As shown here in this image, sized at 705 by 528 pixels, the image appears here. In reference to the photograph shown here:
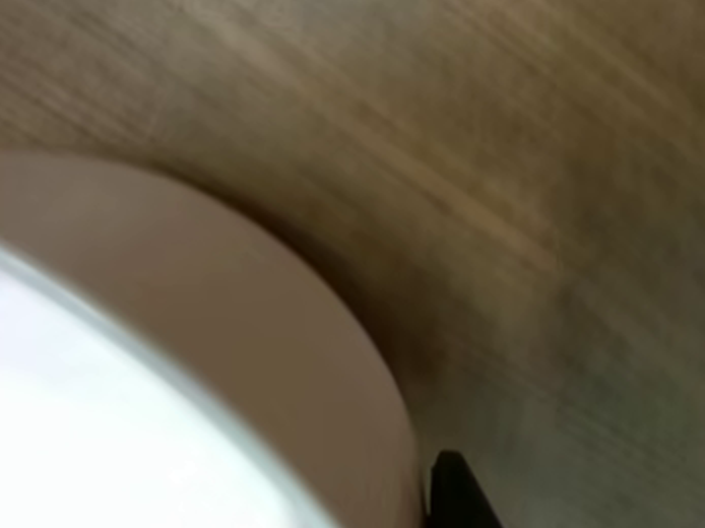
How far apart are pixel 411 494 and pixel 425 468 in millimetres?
31

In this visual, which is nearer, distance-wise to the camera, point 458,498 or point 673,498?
point 458,498

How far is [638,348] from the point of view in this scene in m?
0.104

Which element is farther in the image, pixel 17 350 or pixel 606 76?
pixel 17 350

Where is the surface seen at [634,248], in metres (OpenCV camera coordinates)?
(0.044, -0.002, 0.098)

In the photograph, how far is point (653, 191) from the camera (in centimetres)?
9.4

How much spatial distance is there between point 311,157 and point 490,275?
0.110 ft

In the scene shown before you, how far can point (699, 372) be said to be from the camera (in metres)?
0.103

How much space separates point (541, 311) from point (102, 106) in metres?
0.076

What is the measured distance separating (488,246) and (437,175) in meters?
0.014

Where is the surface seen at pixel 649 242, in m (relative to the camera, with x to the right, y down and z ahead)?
(0.046, -0.003, 0.097)

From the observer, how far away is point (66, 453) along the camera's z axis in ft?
0.387

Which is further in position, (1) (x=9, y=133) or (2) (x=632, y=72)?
(1) (x=9, y=133)

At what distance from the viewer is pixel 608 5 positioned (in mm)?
87

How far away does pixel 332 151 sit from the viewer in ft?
0.332

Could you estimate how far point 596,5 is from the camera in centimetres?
8.7

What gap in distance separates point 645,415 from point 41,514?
0.349 ft

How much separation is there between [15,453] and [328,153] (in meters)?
0.074

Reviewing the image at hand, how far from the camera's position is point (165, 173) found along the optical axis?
4.22 inches

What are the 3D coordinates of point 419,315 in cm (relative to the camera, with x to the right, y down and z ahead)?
(1.1, 0.8, 10.8)

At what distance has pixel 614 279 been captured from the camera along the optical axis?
10.0 centimetres
